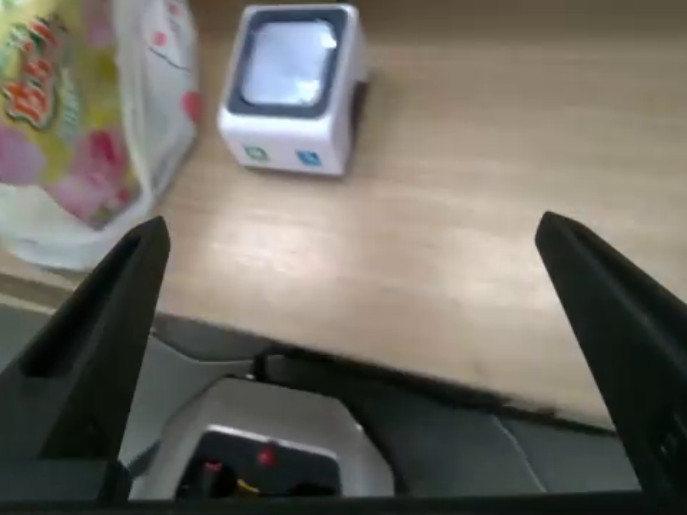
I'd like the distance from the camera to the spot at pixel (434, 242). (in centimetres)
36.4 centimetres
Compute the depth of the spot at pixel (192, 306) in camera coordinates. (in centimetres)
37.4 centimetres
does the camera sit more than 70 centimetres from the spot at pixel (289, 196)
no
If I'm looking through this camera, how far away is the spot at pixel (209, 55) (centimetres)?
46.9 centimetres
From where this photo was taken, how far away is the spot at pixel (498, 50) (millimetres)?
414 millimetres
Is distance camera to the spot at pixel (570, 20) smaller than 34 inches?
yes
